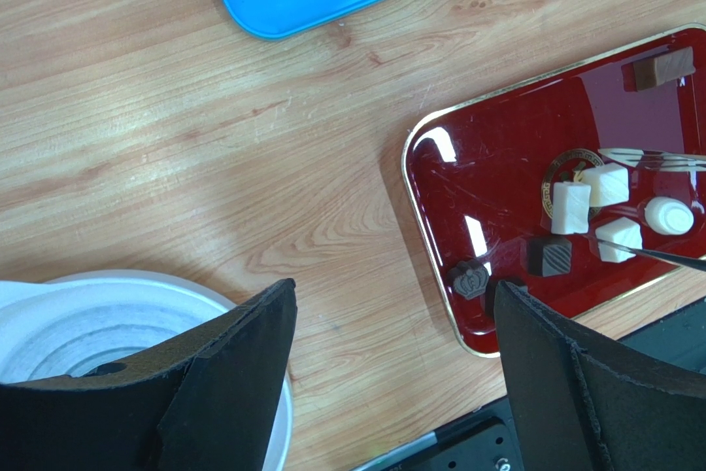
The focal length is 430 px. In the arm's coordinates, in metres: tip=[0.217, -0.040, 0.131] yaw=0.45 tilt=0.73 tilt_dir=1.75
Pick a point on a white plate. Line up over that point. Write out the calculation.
White plate: at (90, 324)
Spot straight below the gripper: (350, 234)
Gap right in the picture ~ -0.147 m
Gap up in the picture ~ -0.044 m
Picture right, in the arm's axes = (cos(yaw), sin(yaw)) = (cos(0.45), sin(0.45)) = (0.900, 0.435)
Picture up, in the arm's axes = (-sin(yaw), cos(yaw)) = (-0.435, 0.900)
Move = gap right * picture right + gap up * picture up = -0.147 * (0.900, 0.435) + (-0.044) * (-0.435, 0.900) = (-0.113, -0.104) m
New position = tip + move = (0.217, -0.040) + (-0.113, -0.104) = (0.104, -0.144) m
Distance to move = sqrt((-0.113)**2 + (-0.104)**2) = 0.154 m
Lined up to begin with (within 0.02 m)? 0.154 >= 0.02, so no
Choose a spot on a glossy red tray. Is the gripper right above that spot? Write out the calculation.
Glossy red tray: at (523, 128)
Spot straight below the gripper: (350, 234)
Gap right in the picture ~ 0.115 m
Gap up in the picture ~ 0.068 m
Picture right, in the arm's axes = (cos(yaw), sin(yaw)) = (cos(0.45), sin(0.45)) = (0.900, 0.435)
Picture up, in the arm's axes = (-sin(yaw), cos(yaw)) = (-0.435, 0.900)
Move = gap right * picture right + gap up * picture up = 0.115 * (0.900, 0.435) + 0.068 * (-0.435, 0.900) = (0.074, 0.111) m
New position = tip + move = (0.217, -0.040) + (0.074, 0.111) = (0.291, 0.071) m
Distance to move = sqrt(0.074**2 + 0.111**2) = 0.133 m
Lined up (within 0.02 m)? 0.133 >= 0.02, so no
